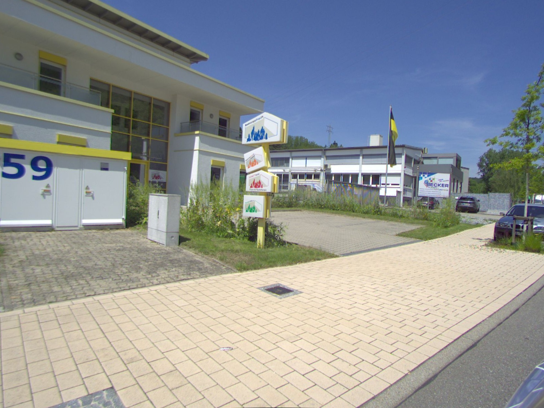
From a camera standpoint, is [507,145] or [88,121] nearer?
[507,145]

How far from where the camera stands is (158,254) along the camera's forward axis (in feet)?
22.4

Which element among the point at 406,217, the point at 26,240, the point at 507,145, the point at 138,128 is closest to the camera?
the point at 26,240

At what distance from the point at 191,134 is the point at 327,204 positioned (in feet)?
30.6

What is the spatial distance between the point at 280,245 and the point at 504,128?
28.4 ft

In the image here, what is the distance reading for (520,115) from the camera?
415 inches

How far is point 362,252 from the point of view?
869 centimetres

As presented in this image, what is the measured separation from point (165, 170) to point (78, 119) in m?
7.07

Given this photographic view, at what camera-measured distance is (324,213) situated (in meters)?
19.8

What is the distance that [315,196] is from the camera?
2680 cm

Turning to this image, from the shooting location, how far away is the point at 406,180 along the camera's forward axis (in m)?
37.9

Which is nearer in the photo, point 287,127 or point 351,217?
point 287,127

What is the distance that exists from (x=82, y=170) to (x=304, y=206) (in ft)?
51.1

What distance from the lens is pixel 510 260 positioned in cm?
828

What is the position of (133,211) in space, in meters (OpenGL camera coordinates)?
(-4.18, -0.22, -10.23)

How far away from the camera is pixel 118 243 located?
7541 millimetres

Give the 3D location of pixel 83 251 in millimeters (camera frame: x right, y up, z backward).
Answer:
(-3698, -889, -6672)

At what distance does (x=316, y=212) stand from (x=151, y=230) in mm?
13177

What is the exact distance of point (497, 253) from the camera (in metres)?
9.19

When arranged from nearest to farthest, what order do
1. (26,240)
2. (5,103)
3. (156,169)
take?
(26,240)
(5,103)
(156,169)

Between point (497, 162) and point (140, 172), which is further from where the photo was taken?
point (140, 172)

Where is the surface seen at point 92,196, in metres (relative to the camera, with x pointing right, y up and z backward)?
(-4.80, 0.19, -9.11)

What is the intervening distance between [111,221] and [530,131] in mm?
12742
